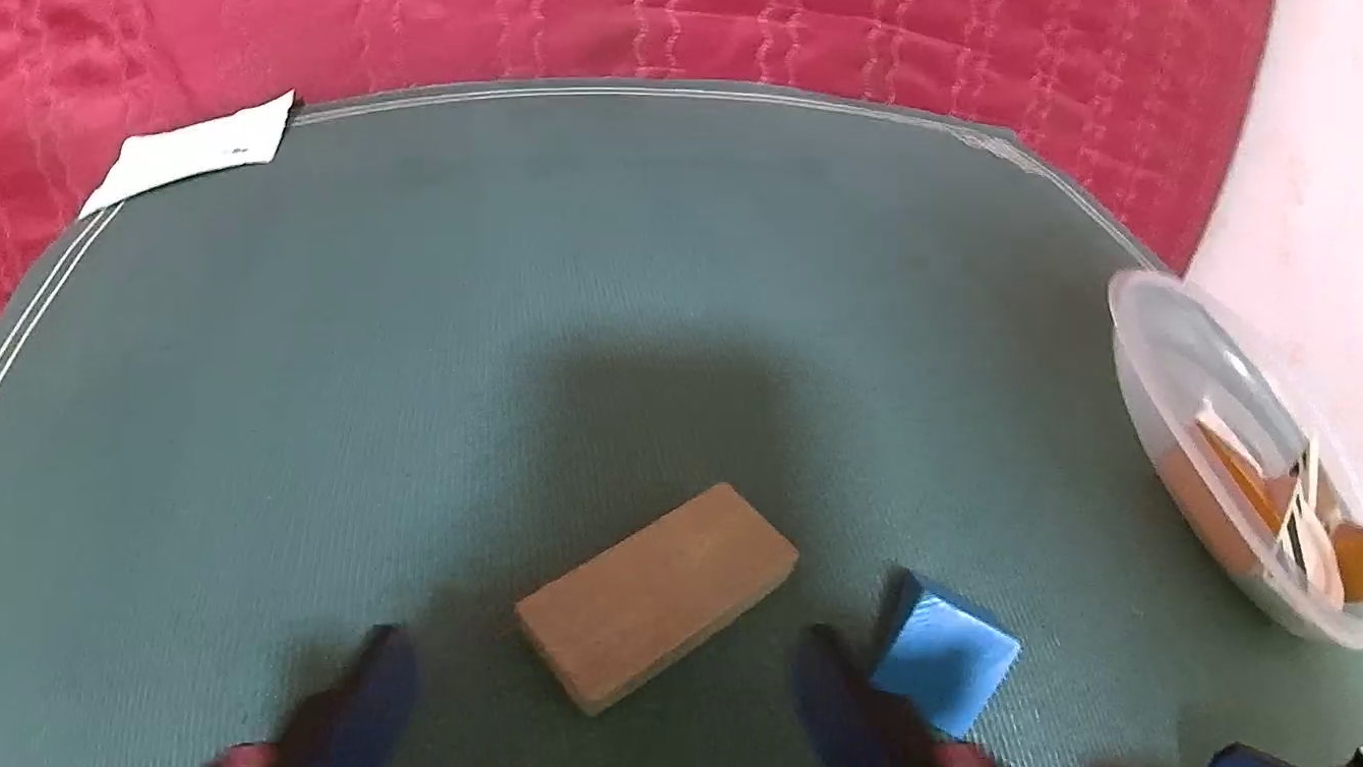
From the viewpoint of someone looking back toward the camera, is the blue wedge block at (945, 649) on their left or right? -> Left
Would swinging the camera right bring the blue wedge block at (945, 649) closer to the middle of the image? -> Yes
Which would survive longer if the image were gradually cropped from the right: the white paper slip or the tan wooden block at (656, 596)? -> The white paper slip
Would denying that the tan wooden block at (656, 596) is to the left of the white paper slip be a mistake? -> No
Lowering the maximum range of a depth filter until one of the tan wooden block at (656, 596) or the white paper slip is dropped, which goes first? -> The white paper slip
